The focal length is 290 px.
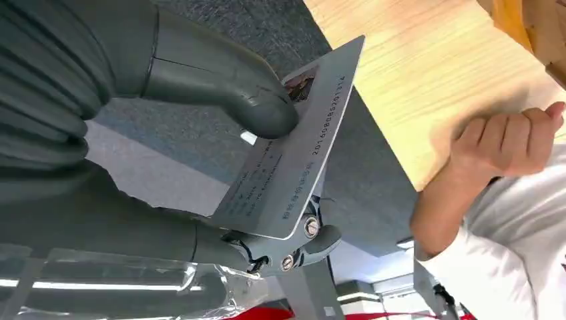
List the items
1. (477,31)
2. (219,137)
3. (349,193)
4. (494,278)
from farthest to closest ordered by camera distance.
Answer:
(349,193) → (219,137) → (494,278) → (477,31)

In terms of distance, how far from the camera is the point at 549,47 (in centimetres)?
17.6

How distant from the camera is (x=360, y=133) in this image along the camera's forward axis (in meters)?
1.657

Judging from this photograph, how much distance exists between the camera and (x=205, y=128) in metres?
1.539

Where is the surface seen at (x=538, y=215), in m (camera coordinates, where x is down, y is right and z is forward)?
(0.118, 0.567, 0.634)

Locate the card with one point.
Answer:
[293,140]

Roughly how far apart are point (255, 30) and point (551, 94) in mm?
944

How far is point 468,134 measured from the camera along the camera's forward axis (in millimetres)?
361

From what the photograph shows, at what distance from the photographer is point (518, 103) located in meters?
0.366

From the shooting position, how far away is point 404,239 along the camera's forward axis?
143.08 inches

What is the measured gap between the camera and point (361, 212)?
269.1 cm

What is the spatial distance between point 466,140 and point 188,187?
1.876 metres

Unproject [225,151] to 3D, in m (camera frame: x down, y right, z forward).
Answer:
(-0.061, -0.346, 1.728)

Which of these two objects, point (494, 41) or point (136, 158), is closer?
point (494, 41)

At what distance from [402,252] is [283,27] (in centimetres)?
390.1

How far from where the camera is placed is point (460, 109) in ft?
1.176

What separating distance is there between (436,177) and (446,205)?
0.047m

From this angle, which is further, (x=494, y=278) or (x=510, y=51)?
(x=494, y=278)
